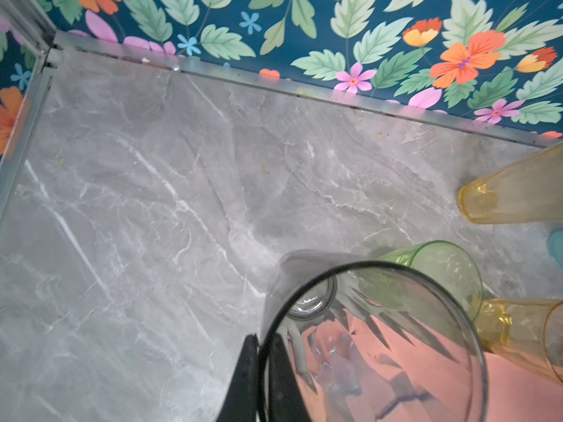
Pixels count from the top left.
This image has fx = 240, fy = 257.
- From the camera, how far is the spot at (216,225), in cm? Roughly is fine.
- 31 centimeters
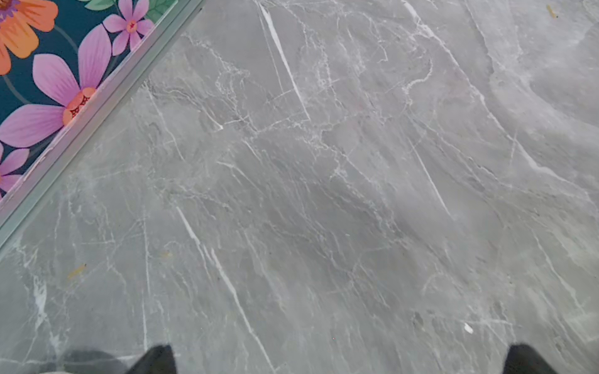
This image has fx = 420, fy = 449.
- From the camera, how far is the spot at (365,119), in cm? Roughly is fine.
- 33 centimeters
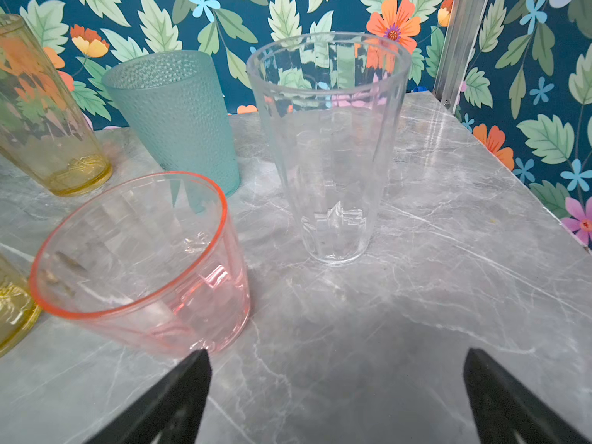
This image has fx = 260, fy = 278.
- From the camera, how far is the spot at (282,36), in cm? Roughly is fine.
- 38 centimeters
